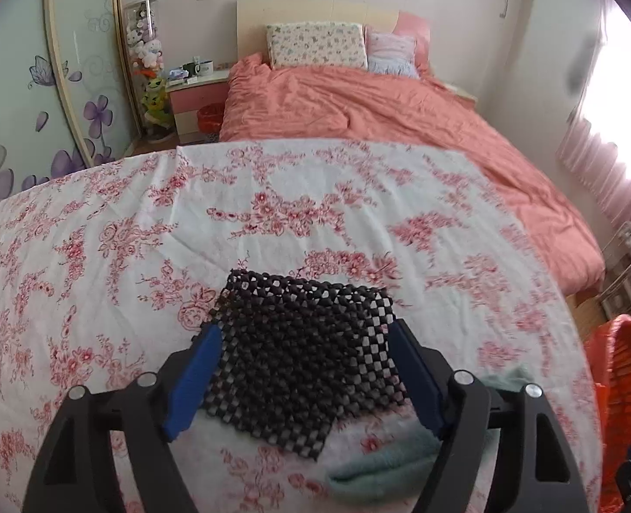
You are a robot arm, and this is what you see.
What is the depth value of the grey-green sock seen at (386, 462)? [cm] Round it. Somewhere near 9 cm.
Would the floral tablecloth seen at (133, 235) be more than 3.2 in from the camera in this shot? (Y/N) Y.
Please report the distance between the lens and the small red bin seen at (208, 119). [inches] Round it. It's roughly 55 in from the lens.
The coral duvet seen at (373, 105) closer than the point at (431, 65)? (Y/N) Y.
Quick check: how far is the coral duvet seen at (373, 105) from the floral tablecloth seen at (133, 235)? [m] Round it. The distance is about 1.21 m.
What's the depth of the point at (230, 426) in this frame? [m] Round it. Roughly 0.10 m.
